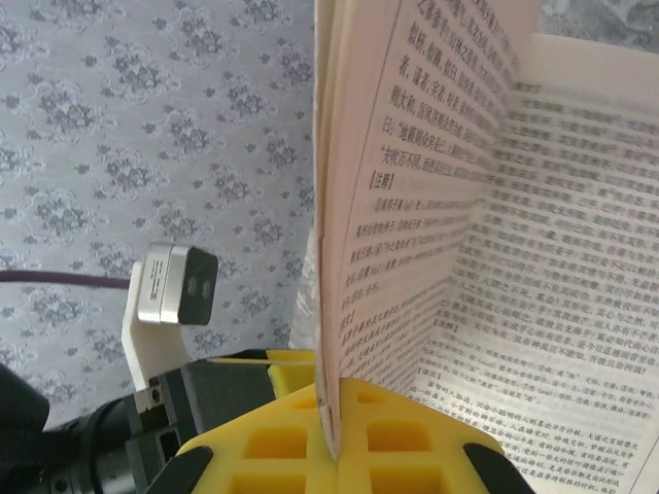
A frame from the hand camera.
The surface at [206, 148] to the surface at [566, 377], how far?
18.5 in.
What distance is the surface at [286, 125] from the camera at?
22.2 in.
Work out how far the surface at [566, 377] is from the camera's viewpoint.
6.9 in.
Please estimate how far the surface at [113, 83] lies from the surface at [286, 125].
8.5 in.
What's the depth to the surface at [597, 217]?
6.4 in.
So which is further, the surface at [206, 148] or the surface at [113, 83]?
The surface at [206, 148].
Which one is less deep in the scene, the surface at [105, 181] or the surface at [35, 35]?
The surface at [35, 35].
